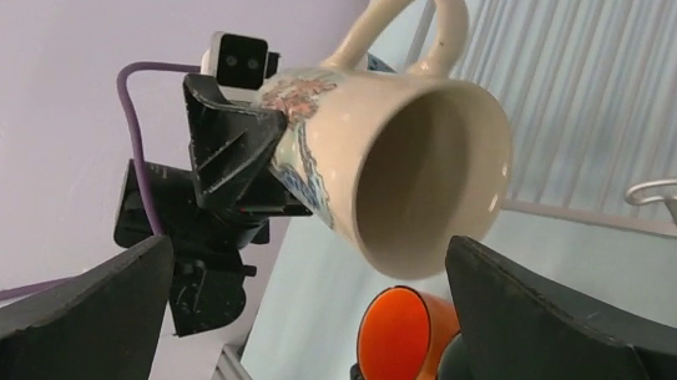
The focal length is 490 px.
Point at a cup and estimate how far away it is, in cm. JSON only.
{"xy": [395, 157], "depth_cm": 27.4}
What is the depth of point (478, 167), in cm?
24.2
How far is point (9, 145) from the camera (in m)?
0.691
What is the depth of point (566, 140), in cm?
41.1
